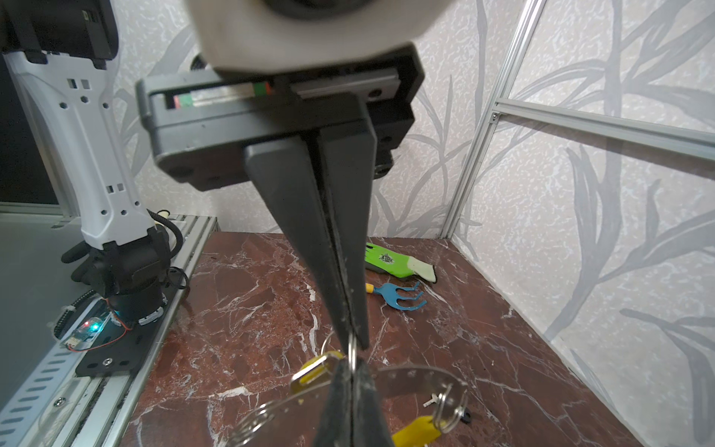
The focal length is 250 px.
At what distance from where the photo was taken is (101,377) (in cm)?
31.9

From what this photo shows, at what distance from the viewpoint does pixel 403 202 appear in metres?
0.817

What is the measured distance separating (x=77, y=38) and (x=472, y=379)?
658 millimetres

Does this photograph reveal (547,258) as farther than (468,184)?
No

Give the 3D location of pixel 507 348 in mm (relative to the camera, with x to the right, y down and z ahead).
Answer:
(291, 228, 504)

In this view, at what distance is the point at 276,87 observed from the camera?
0.276 feet

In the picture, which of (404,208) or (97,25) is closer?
(97,25)

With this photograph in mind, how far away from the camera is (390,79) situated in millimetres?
100

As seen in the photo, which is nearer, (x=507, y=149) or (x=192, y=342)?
(x=192, y=342)

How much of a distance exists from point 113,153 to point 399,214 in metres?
0.692

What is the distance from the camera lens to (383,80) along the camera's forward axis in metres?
0.099

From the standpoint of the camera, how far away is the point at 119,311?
1.168 ft

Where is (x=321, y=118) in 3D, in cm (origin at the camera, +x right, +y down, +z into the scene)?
(-1.2, -3.3, 8.5)

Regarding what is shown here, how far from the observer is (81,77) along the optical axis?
0.253 meters

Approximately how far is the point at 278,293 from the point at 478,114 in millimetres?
693

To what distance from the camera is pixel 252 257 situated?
58.0 cm

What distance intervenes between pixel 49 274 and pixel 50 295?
62 mm

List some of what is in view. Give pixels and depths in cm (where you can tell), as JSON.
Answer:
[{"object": "blue hand rake", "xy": [393, 297], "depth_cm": 55.1}, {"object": "yellow-tagged key", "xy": [313, 372]}, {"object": "green glove", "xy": [390, 261], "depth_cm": 64.6}]
